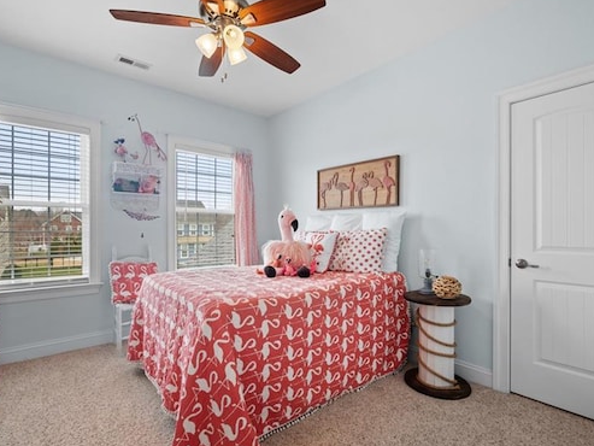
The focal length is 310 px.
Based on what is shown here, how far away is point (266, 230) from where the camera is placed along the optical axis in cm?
438

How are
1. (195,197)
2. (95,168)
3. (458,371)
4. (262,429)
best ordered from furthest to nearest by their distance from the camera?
(195,197) > (95,168) > (458,371) > (262,429)

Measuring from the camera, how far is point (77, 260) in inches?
119

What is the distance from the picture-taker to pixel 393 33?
2541 millimetres

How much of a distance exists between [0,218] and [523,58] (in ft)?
14.1

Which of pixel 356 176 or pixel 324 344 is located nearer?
pixel 324 344

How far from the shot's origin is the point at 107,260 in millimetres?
3106

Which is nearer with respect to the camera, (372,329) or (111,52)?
(372,329)

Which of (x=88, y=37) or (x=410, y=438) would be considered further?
(x=88, y=37)

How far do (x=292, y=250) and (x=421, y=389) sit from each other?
137 centimetres

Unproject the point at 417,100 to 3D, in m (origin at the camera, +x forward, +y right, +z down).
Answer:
(2.79, 1.06, -1.08)

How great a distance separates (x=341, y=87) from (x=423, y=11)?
1213mm

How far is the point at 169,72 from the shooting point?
314 centimetres

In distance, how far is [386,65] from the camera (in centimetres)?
302

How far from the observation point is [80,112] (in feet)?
9.77

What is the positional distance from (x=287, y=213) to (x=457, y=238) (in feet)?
4.62

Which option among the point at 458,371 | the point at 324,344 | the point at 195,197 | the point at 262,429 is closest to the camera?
the point at 262,429

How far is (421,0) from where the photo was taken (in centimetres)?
219

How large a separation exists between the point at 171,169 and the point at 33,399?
2.35 m

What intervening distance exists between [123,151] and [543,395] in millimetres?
4050

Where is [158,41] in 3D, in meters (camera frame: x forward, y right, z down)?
(2.62, -1.17, -1.52)

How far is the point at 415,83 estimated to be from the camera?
2802 millimetres

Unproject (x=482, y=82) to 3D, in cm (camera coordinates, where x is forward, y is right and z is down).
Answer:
(240, 140, -106)
